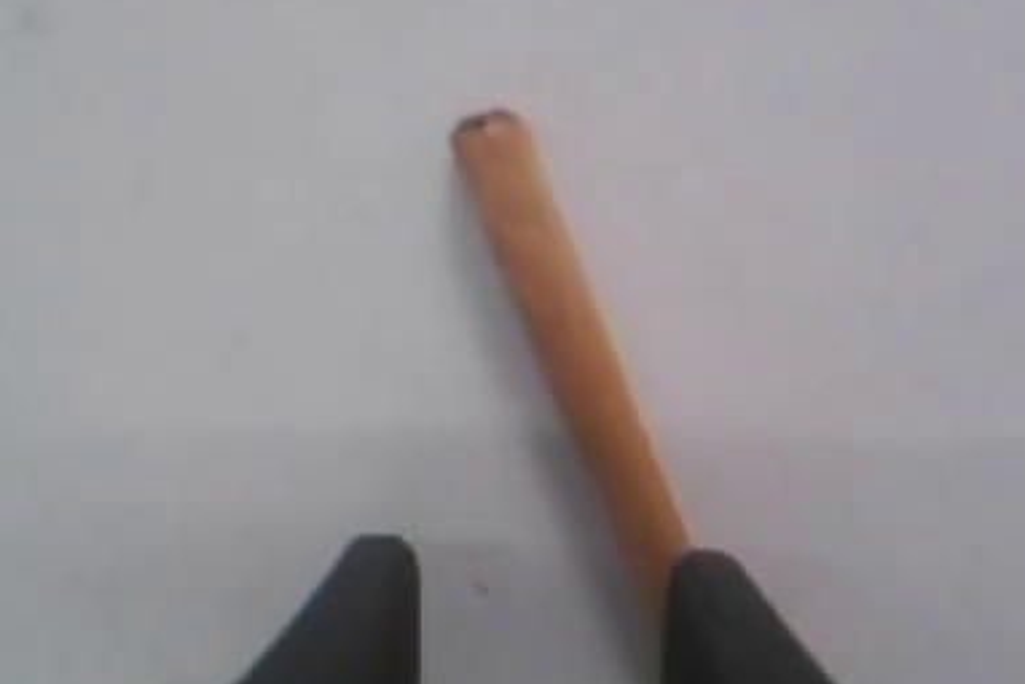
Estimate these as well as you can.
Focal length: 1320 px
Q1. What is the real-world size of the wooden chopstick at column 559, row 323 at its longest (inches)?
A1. That's around 2 in.

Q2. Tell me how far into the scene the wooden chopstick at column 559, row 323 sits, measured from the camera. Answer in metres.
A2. Somewhere near 0.13 m.

